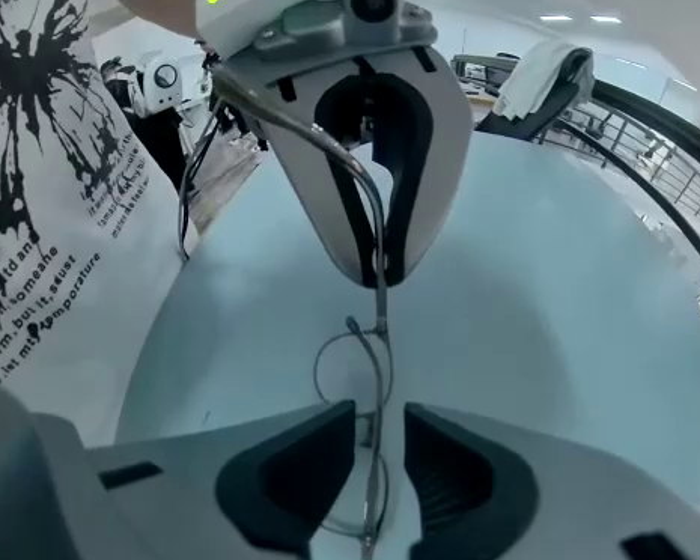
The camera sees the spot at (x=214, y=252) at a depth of 0.255 m.
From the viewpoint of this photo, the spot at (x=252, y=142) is 2.320 m away.
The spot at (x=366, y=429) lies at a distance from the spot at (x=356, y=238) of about 0.125 m.
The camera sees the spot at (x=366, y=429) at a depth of 0.135 m.
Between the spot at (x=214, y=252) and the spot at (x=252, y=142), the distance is 2.736 m.
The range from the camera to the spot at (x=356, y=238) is 0.097 m.
